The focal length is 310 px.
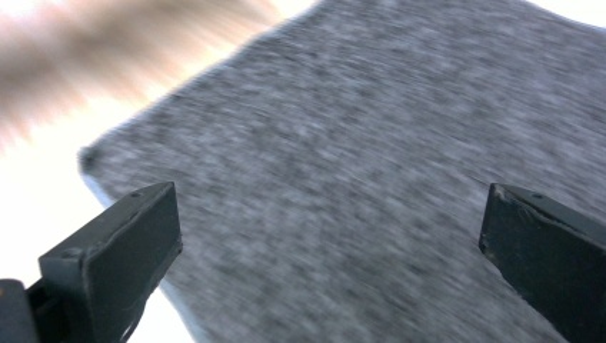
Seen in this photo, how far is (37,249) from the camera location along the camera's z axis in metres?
0.147

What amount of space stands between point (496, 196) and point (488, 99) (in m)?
0.125

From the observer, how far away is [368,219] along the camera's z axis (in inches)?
5.81

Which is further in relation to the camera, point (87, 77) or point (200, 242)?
point (87, 77)

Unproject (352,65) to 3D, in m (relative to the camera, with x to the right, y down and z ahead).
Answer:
(0.032, -0.067, 0.196)

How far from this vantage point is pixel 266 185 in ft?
0.520

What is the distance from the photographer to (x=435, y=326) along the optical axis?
12.5 cm

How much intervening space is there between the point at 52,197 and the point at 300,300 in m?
0.139

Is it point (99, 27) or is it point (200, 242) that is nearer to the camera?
point (200, 242)

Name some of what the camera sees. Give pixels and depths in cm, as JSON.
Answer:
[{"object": "carpet", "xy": [343, 177], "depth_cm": 15.9}]

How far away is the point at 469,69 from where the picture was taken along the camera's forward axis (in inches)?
7.52

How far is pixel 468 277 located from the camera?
13.3 centimetres

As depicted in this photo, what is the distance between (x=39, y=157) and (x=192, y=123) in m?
0.087

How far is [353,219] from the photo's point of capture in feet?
0.485

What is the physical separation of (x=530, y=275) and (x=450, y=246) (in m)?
0.071

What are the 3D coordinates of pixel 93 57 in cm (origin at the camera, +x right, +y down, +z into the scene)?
(-14.3, -7.8, 21.1)

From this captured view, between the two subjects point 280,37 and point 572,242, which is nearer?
point 572,242

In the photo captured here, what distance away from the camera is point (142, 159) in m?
0.169
